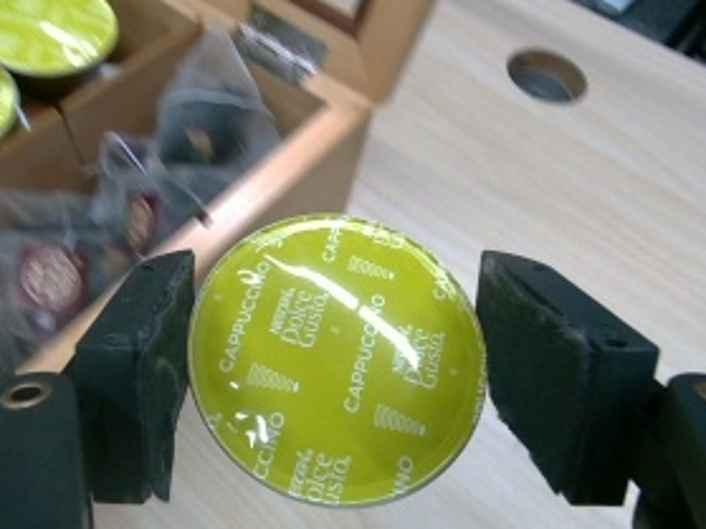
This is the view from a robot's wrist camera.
How far does the spot at (3, 163) sit from the lime-green cappuccino capsule at (335, 358)?
[1] 15.0 cm
[2] 28.2 cm
=> [1] 15.0 cm
What is the depth value of the lime-green cappuccino capsule at (335, 358)?
[1] 8.3 cm
[2] 15.3 cm
=> [1] 8.3 cm
camera to the spot at (117, 246) distance pls
[1] 17.1 cm
[2] 69.7 cm
[3] 34.5 cm
[4] 8.5 cm
=> [1] 17.1 cm
How far is it from the spot at (256, 370) over to the spot at (117, 246)?
[1] 11.1 cm
[2] 18.9 cm
=> [1] 11.1 cm
what is distance of the spot at (353, 97) to the camera
[1] 20.5 cm
[2] 9.8 cm
[3] 43.1 cm
=> [1] 20.5 cm
From where the camera is, is the spot at (266, 512) the more distant one compared to the spot at (256, 370)?
[1] No
[2] Yes
=> [2] Yes
Estimate the camera's range to the spot at (3, 163).
[1] 25.6 cm
[2] 16.9 cm
[3] 38.7 cm
=> [2] 16.9 cm
